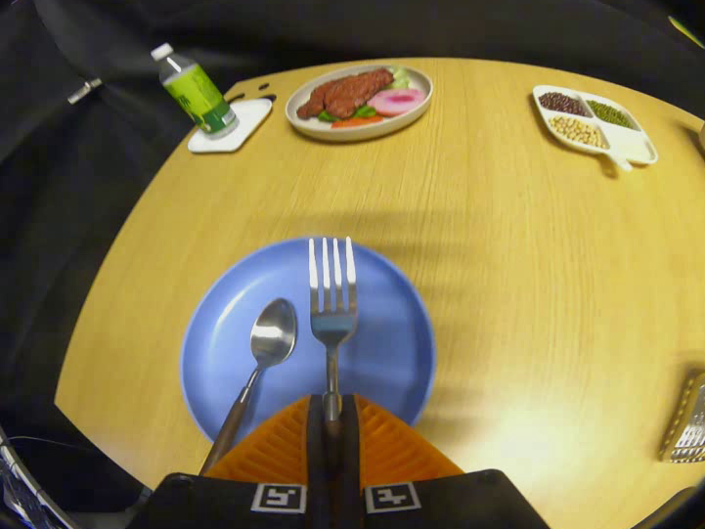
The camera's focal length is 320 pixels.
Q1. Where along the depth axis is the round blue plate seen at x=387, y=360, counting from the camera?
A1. Around 21.8 cm.

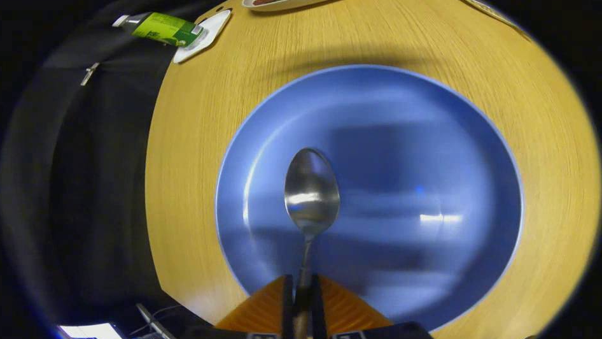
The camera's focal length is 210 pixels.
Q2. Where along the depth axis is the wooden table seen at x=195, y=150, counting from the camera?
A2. Around 24.0 cm.

